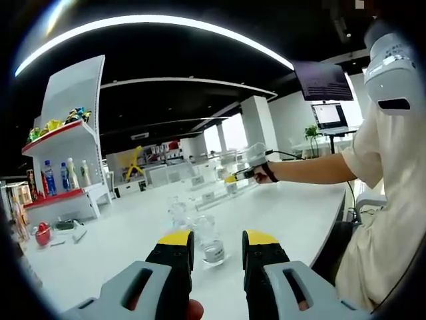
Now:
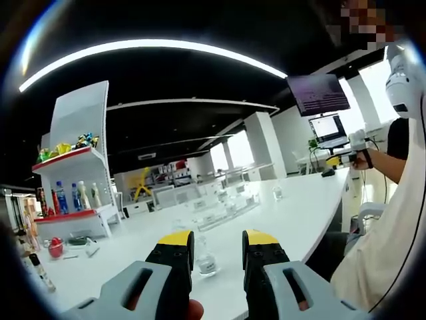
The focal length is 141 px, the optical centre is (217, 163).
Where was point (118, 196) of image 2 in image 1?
[110, 176]
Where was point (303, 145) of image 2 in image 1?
[300, 132]
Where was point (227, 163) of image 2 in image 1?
[220, 145]
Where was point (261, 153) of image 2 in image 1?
[255, 137]
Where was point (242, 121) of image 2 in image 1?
[239, 104]
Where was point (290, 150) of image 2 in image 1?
[286, 136]
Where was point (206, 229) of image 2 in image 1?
[206, 207]
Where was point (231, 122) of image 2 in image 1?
[228, 104]
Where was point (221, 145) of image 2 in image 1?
[215, 127]
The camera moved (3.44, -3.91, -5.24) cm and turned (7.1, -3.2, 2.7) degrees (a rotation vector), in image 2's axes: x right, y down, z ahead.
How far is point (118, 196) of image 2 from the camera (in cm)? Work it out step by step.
Same point in image 1: (110, 176)
Lens distortion: too large to triangulate
Depth ≈ 170.5 cm
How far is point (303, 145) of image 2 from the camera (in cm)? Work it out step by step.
Same point in image 1: (300, 132)
Lens distortion: too large to triangulate
Depth ≈ 454.8 cm
